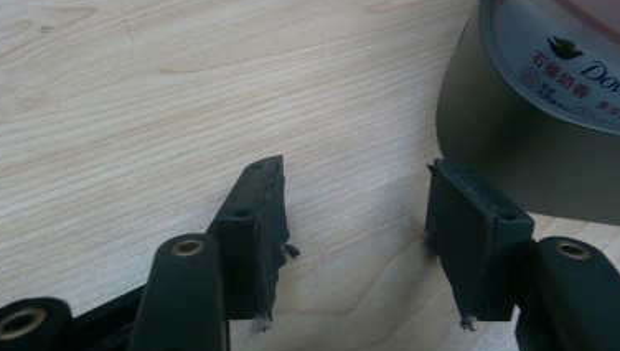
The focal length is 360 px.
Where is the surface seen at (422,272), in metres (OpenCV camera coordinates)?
(0.033, 0.028, 0.103)

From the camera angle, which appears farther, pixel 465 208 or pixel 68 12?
pixel 68 12

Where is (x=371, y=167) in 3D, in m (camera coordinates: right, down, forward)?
(0.021, -0.003, 0.120)

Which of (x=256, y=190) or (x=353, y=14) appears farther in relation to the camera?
(x=353, y=14)

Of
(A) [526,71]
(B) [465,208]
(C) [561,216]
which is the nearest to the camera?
(B) [465,208]

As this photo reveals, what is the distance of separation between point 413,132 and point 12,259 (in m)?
0.131

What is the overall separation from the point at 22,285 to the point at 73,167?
38 mm

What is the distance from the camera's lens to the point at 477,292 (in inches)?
2.59

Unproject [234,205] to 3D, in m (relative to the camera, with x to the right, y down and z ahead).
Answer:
(-0.016, 0.006, 0.076)

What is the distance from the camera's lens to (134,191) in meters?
0.116

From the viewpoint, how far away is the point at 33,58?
0.146m

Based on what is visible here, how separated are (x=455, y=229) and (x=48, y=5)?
191mm

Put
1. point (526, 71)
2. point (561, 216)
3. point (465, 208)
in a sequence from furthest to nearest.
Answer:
1. point (561, 216)
2. point (526, 71)
3. point (465, 208)

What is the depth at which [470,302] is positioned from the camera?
0.067 meters

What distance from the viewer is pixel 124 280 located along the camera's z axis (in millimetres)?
103

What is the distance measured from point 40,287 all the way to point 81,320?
5.3 cm

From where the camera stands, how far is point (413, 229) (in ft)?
0.359

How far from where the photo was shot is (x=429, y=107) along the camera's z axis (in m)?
0.133

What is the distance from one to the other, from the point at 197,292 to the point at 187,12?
0.141 m

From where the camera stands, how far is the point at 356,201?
114 mm

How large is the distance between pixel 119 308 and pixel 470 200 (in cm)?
6.8

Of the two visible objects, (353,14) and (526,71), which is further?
(353,14)

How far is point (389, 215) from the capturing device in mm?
112
